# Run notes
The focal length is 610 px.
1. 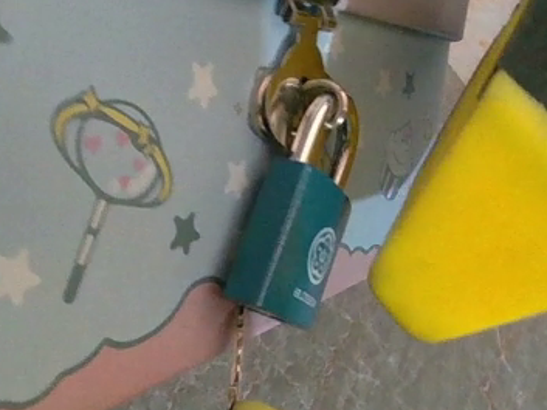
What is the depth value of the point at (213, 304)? Roughly 98 millimetres
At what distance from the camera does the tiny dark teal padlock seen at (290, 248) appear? Roughly 94 millimetres
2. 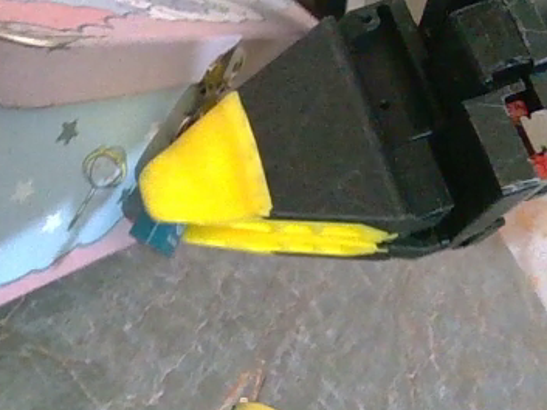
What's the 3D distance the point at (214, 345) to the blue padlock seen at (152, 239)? Roughly 127 millimetres
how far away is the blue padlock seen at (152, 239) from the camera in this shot Roughly 171 millimetres
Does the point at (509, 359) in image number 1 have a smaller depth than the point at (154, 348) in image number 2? No
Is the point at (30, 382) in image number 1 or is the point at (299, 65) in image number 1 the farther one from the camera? The point at (299, 65) in image number 1
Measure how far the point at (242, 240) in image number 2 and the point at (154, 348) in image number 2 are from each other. Roughly 97 millimetres
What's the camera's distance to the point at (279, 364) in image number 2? Roughly 314 millimetres
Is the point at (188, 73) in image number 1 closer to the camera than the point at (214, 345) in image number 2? Yes
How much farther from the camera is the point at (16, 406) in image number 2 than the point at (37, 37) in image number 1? 132 millimetres
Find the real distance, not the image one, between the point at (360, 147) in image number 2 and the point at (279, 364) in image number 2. Roughly 185 millimetres
